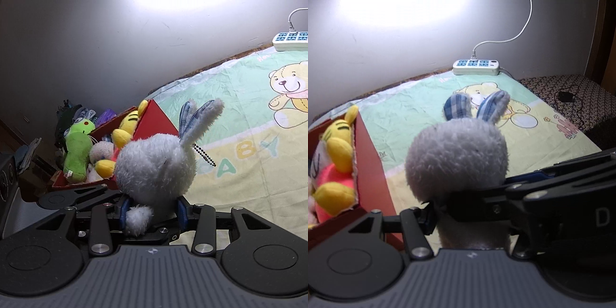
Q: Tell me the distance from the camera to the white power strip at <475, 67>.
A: The depth is 58.5 centimeters.
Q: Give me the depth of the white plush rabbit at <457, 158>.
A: It's about 9.9 centimeters away.
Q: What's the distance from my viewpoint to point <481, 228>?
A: Close to 10.1 centimeters.
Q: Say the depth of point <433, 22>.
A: Roughly 53.1 centimeters from the viewpoint.
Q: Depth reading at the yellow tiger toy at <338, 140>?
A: Close to 16.0 centimeters.
